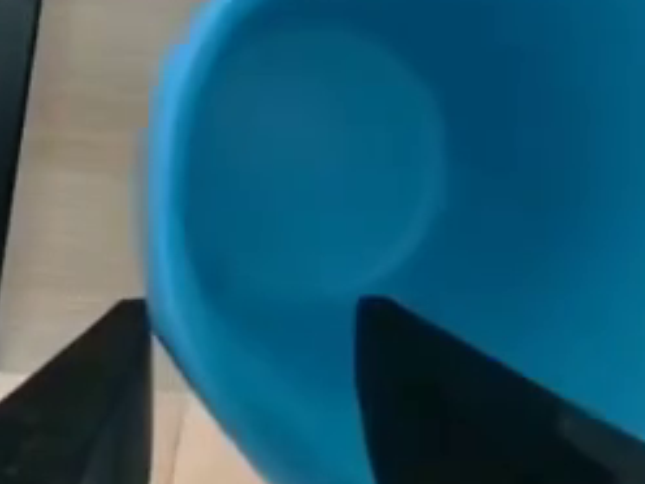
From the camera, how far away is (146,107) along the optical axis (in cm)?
18.4

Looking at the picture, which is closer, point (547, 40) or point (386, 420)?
point (386, 420)

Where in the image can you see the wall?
(230, 402)

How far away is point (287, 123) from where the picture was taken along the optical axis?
166 millimetres

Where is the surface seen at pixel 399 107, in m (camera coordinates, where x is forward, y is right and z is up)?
(0.170, 0.015, 0.027)

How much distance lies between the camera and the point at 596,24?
13.0 cm

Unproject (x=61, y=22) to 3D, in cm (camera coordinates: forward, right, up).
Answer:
(17.6, -5.7, 4.8)

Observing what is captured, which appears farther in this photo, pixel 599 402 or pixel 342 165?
pixel 342 165

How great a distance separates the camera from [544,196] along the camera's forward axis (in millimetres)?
153

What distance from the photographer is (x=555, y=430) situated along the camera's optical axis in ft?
0.24

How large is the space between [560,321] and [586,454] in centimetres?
7.4

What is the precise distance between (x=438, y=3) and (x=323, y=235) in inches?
2.06

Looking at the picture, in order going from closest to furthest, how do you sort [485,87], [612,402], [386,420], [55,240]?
[386,420] → [612,402] → [485,87] → [55,240]

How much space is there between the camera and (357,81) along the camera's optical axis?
0.17 metres

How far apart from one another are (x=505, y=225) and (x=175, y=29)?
8.2 cm

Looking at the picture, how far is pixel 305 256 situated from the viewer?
0.17 m

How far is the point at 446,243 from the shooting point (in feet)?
0.56
